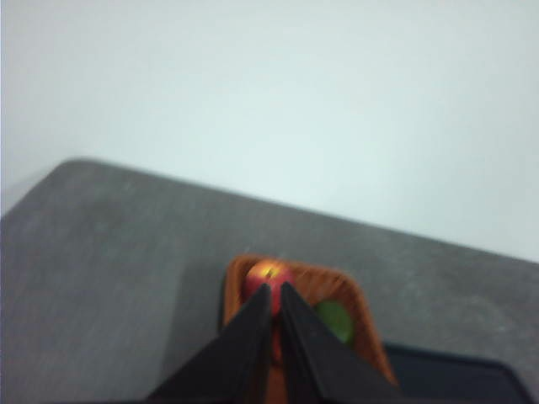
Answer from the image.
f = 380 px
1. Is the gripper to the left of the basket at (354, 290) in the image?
yes
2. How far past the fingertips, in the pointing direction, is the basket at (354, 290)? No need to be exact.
About 36 cm along the axis.
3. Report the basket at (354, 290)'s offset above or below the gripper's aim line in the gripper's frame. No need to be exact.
Move 24 cm down.
